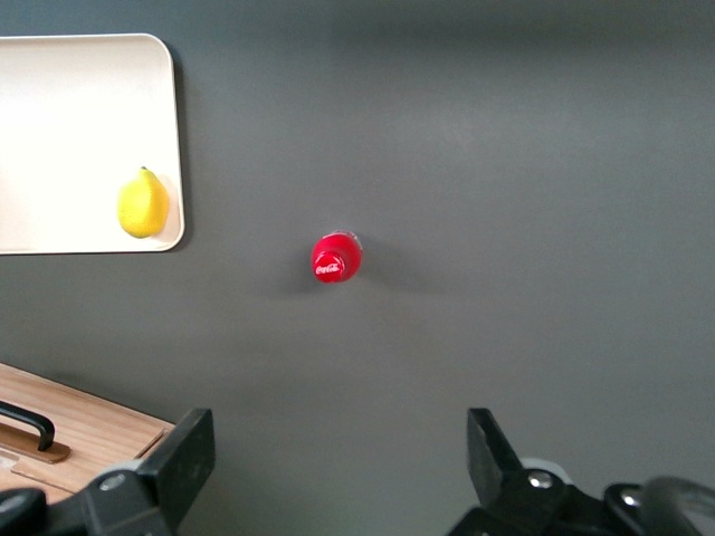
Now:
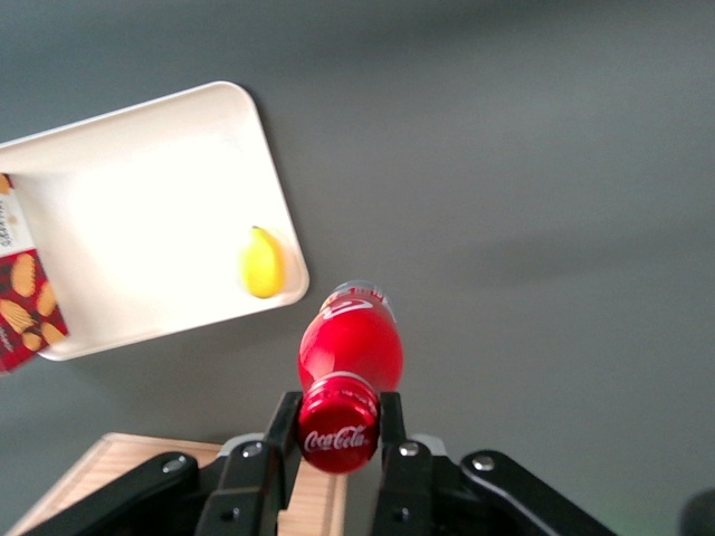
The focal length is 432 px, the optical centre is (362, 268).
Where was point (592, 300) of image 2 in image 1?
[446, 316]
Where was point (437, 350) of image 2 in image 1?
[292, 331]
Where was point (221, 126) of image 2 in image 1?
[139, 73]
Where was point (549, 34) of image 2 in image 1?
[439, 64]
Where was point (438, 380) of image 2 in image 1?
[288, 362]
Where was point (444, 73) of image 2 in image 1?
[343, 75]
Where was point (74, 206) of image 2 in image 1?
out of view
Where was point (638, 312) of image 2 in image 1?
[488, 338]
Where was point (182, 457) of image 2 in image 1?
on the gripper
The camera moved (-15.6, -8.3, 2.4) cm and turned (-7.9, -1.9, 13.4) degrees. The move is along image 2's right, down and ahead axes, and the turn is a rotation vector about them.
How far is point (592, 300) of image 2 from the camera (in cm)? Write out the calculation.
In image 1: (446, 316)
Lens distortion: small
Corrected for the turn = (446, 316) rotated by (7.9, 1.9, -13.4) degrees = (463, 234)
Disparity in x = 463 - 592 = -129 px
Pixels from centre = 463 - 362 = 101 px
Depth = (focal length * move right - pixels from centre * move ahead) / disparity = (432 * (-15.6) - 101 * 2.4) / (-129) = (-6739.2 - 242.4) / (-129) = -6981.6 / (-129) = 54.1 cm
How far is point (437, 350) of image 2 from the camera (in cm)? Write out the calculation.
In image 1: (292, 331)
Lens distortion: small
Corrected for the turn = (292, 331) rotated by (7.9, 1.9, -13.4) degrees = (317, 284)
Disparity in x = 317 - 437 = -120 px
Pixels from centre = 317 - 362 = -45 px
Depth = (focal length * move right - pixels from centre * move ahead) / disparity = (432 * (-15.6) - (-45) * 2.4) / (-120) = (-6739.2 - (-108)) / (-120) = -6631.2 / (-120) = 55.3 cm
